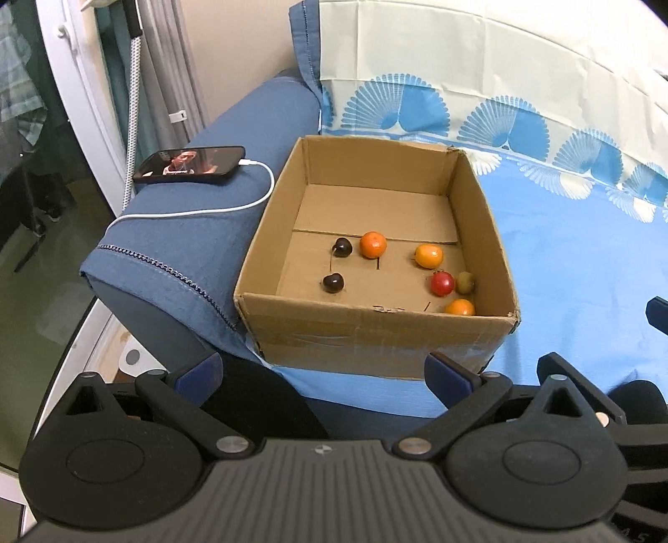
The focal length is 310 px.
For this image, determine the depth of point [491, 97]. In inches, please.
22.8in

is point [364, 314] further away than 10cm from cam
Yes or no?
yes

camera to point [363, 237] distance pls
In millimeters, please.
434mm

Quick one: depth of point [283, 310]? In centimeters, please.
28.4cm

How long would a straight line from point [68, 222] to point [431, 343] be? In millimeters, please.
1483mm

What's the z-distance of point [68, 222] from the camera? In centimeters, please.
101.7cm

